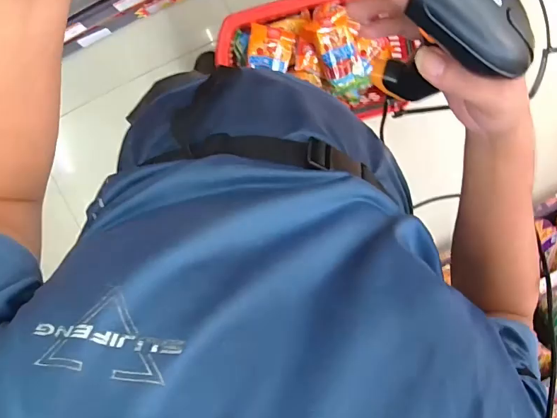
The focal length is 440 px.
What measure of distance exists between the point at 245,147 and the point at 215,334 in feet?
0.57

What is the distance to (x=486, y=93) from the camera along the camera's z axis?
0.775ft

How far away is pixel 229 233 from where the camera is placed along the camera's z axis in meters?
0.26

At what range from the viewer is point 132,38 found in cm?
112.1

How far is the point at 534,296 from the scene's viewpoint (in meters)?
0.36

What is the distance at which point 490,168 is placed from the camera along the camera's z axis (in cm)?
31.3

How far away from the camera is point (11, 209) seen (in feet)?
0.97

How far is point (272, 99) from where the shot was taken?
0.39 m

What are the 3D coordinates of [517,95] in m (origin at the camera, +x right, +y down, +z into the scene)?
(0.159, -0.068, 0.245)

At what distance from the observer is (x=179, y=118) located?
0.38 meters

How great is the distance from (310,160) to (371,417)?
0.20 metres

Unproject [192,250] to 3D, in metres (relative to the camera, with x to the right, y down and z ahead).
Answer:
(-0.048, 0.023, 0.238)

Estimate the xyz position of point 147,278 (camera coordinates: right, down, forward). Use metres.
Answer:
(-0.066, 0.036, 0.214)

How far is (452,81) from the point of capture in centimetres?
23.5
